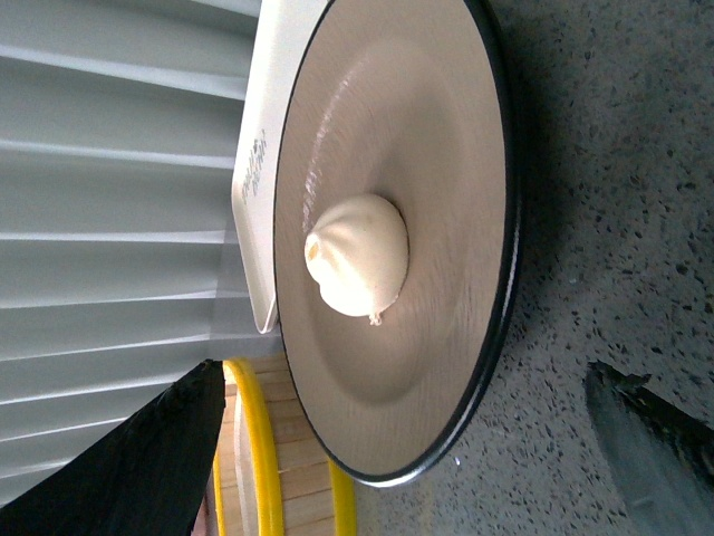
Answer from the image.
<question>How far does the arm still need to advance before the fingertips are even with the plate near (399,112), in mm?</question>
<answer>142 mm.</answer>
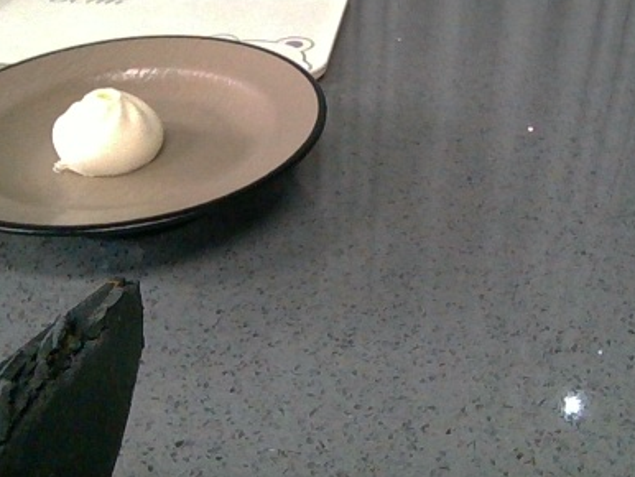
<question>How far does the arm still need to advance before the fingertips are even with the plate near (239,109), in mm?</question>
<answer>300 mm.</answer>
